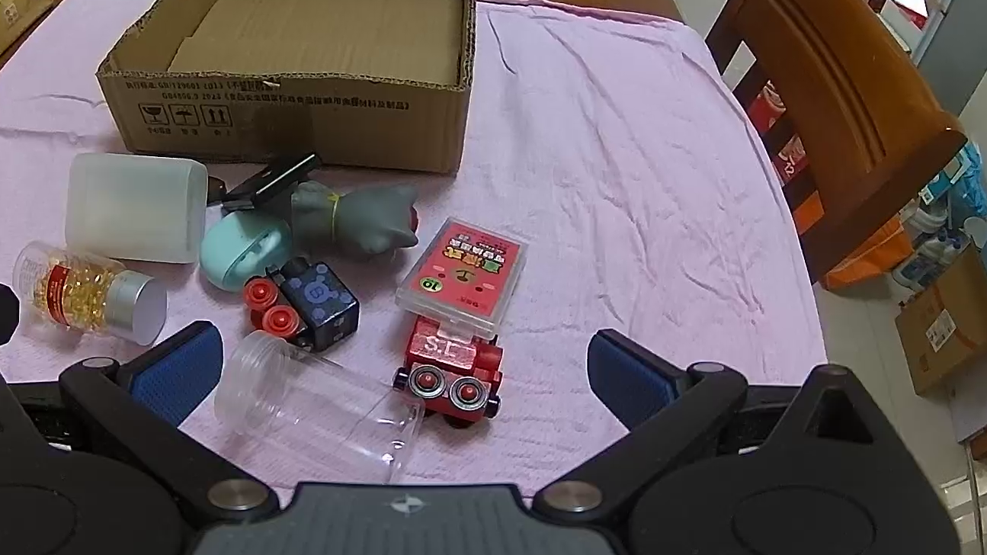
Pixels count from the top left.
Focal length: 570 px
- How far does the grey figurine lie from the point of view of this shot?
[A] 1.296m
[B] 0.631m
[C] 0.308m
- C
- Please give distance of the cardboard box at (x=326, y=42) from the grey figurine at (x=369, y=221).
[A] 0.459m
[B] 0.962m
[C] 2.017m
[D] 0.219m
- D
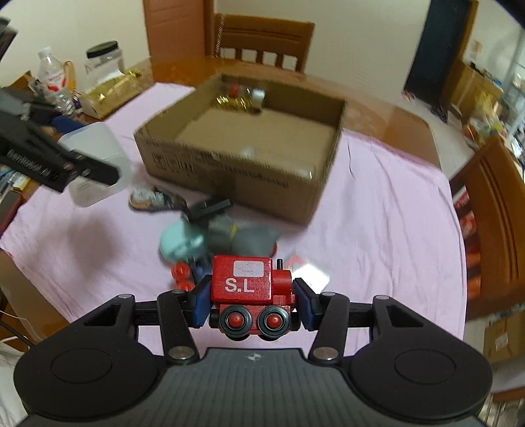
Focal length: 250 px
- How far does the red toy train lie from the point of view of this shot?
[A] 0.128m
[B] 0.071m
- A
- Please give distance of the red toy train at (x=252, y=297) from the box at (x=217, y=165).
[A] 0.086m
[B] 0.041m
[C] 0.179m
- C
